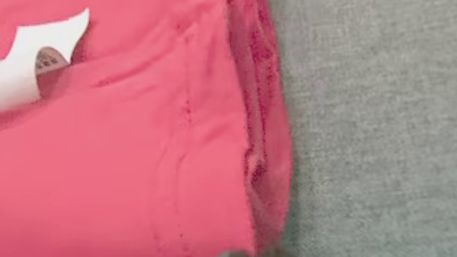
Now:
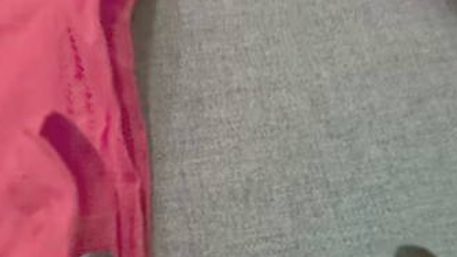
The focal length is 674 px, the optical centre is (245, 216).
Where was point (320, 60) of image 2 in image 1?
out of view
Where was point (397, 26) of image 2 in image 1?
out of view
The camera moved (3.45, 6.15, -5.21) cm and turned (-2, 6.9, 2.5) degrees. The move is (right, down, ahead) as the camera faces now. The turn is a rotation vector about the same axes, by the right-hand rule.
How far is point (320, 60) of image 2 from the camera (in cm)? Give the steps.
In image 1: out of view, so can't triangulate
Estimated depth ≈ 16.7 cm
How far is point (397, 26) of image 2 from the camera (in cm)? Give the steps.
In image 1: out of view, so can't triangulate
Estimated depth ≈ 17.0 cm
